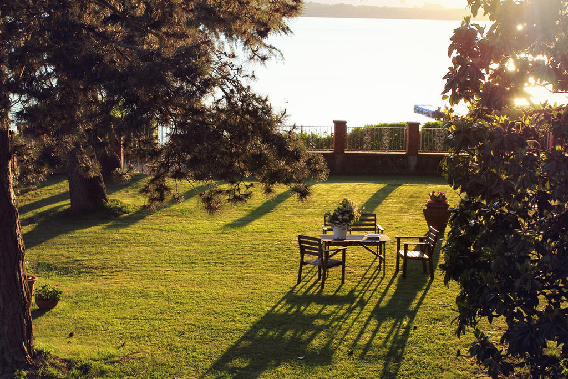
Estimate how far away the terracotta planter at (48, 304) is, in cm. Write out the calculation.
Edge pixels: (35, 300), (59, 301)
True size ≈ 42.1 cm
Apparent size = √((59 − 35)² + (301 − 300)²) = 24 px
Focal length ≈ 530 px
Depth = focal length × true size ÷ apparent size = 530 × 42.1 ÷ 24 = 929.7 cm
